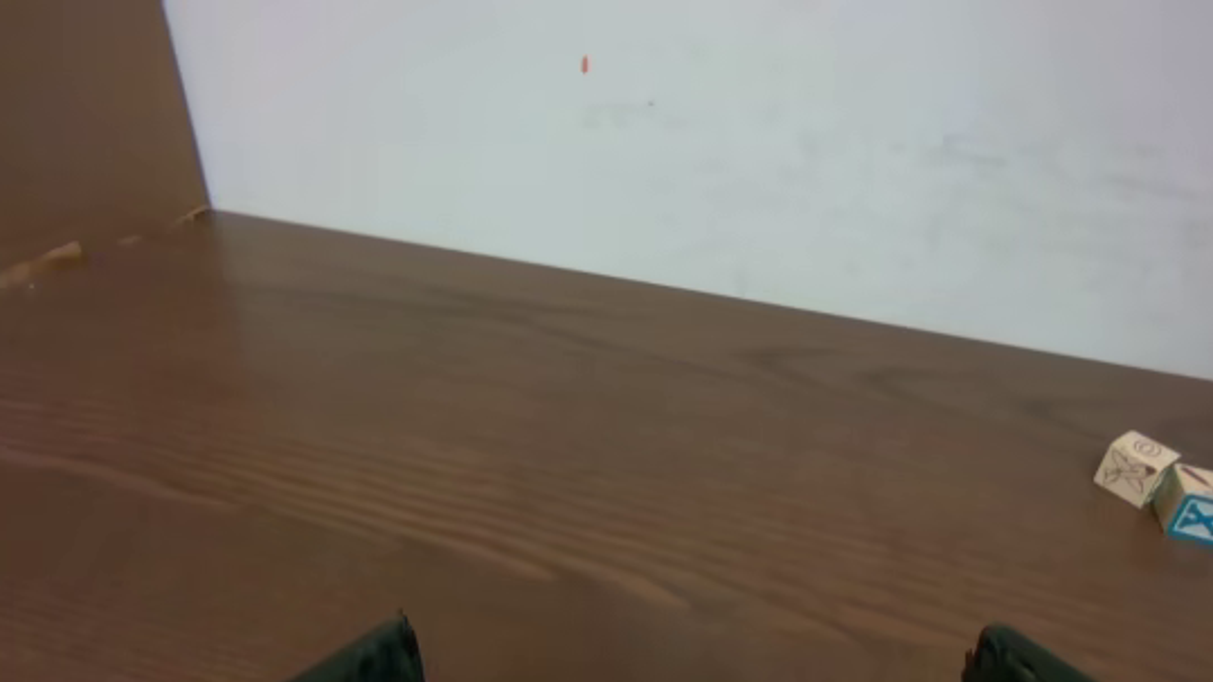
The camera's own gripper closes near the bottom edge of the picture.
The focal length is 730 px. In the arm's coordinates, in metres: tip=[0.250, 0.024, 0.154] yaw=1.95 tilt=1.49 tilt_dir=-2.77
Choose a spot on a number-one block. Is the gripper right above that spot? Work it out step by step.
Number-one block: pixel (1198, 498)
Where the gripper would land: below the image
Gap right in the image ≈ 0.291 m
Gap up in the image ≈ 0.246 m
Image right, in the arm's axes = (cos(yaw), sin(yaw)) = (cos(1.95), sin(1.95)) = (-0.370, 0.929)
Image up, in the arm's axes = (-sin(yaw), cos(yaw)) = (-0.929, -0.370)
Move = gap right * image right + gap up * image up = 0.291 * (-0.370, 0.929) + 0.246 * (-0.929, -0.370) = (-0.336, 0.179) m
New position = tip + move = (0.250, 0.024) + (-0.336, 0.179) = (-0.086, 0.203) m
Length of the move = sqrt((-0.336)^2 + 0.179^2) = 0.381 m
Lined up (within 0.02 m)? 0.381 >= 0.02, so no
